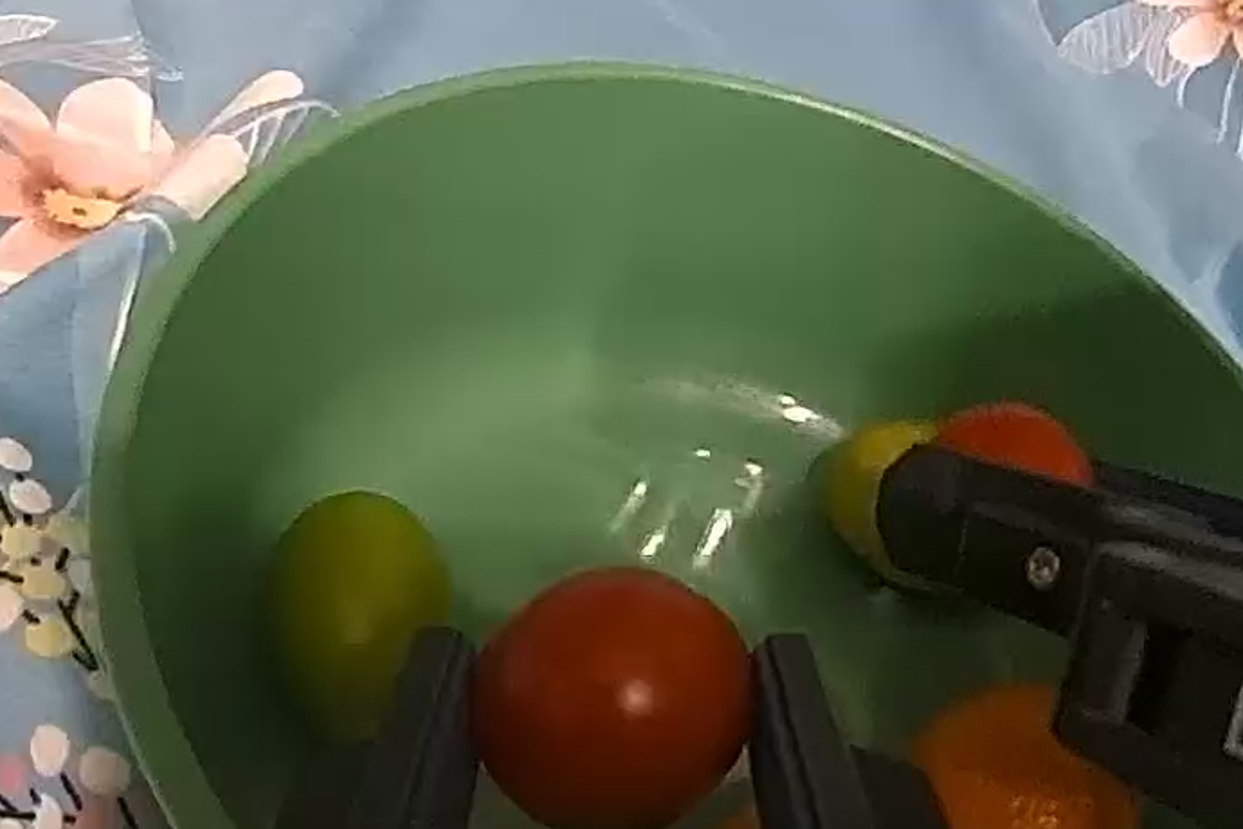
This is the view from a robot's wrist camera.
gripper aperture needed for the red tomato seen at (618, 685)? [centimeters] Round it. 3
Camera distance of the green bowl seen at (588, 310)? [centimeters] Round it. 24
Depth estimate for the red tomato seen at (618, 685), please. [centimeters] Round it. 11
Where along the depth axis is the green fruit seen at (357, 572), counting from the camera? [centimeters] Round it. 17
